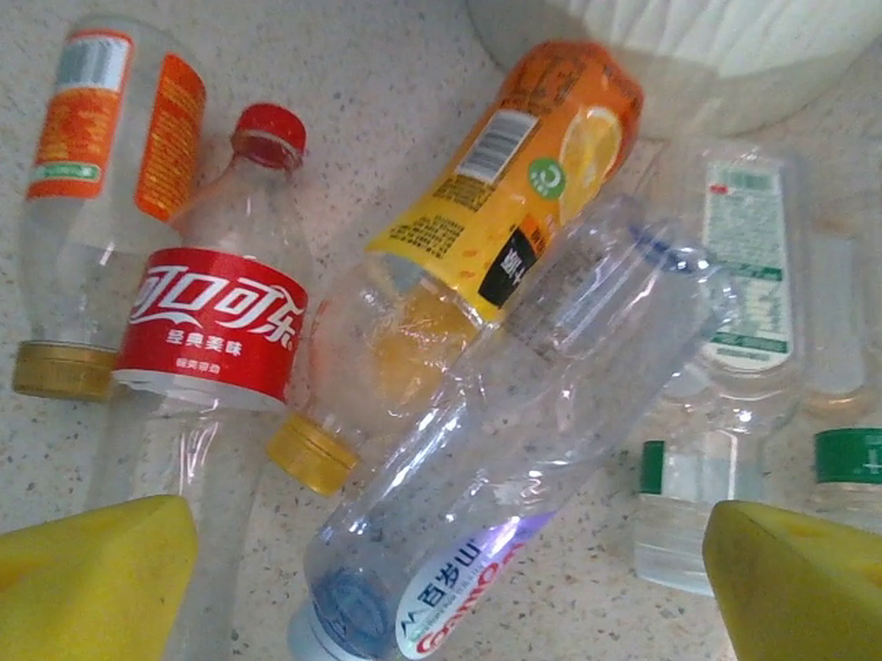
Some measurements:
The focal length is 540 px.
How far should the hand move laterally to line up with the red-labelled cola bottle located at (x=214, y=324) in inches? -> 3 inches to the left.
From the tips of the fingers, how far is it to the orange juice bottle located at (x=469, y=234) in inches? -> 5 inches.
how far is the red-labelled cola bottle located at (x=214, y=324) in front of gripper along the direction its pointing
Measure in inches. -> 4 inches.
